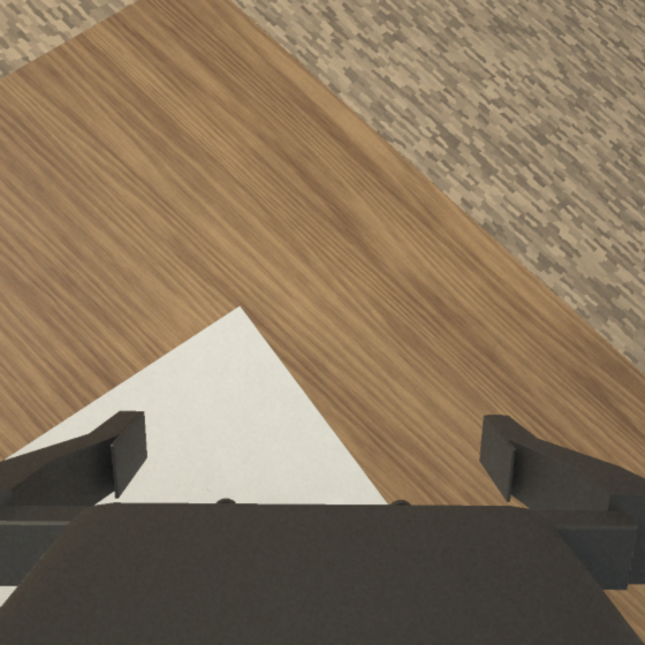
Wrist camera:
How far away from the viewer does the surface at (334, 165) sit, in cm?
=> 27.0
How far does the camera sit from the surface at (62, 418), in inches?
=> 8.3
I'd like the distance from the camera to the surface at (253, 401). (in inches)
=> 8.9
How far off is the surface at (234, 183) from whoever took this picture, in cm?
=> 25.7
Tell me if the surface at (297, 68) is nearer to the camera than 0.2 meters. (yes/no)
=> No
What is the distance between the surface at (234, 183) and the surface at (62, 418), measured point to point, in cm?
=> 14.2
